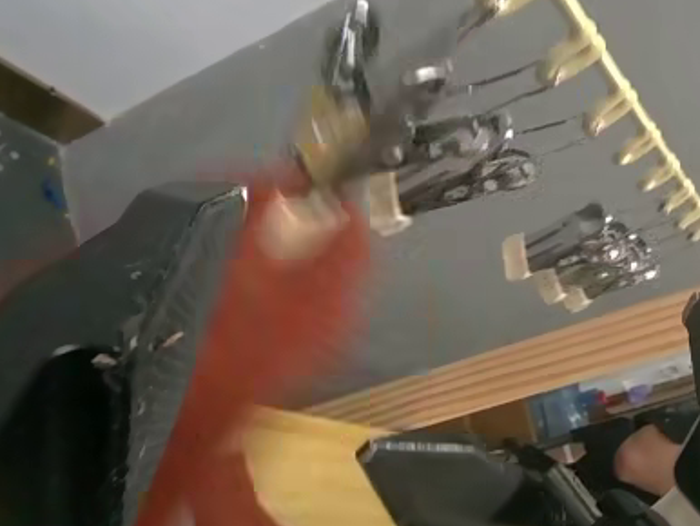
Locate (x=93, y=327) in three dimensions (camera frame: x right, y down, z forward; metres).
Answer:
(-0.023, 0.006, 0.067)

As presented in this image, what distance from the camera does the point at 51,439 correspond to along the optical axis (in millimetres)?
69

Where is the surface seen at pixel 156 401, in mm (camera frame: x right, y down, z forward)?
(-19, 14, 75)

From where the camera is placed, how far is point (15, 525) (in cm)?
7.2

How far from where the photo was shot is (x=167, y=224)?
0.082m

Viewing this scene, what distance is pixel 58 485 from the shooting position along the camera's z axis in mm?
71

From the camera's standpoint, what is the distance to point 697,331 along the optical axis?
0.335 feet

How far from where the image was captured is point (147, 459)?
0.076 meters

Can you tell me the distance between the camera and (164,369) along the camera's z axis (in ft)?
0.248

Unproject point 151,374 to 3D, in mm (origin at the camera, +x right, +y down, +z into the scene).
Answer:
(-19, 11, 72)

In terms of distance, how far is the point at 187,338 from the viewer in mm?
83

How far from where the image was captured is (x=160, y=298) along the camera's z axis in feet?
0.236
